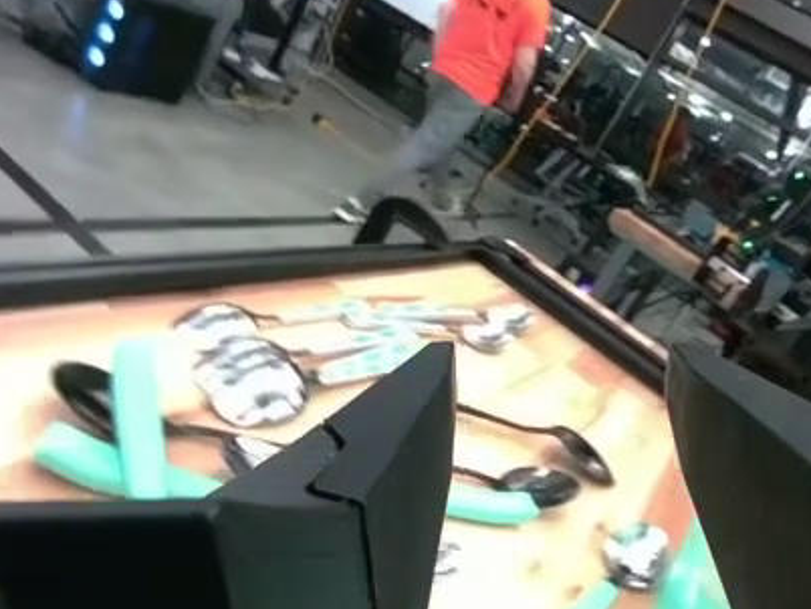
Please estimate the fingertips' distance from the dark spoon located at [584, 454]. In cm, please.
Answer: 41.7 centimeters
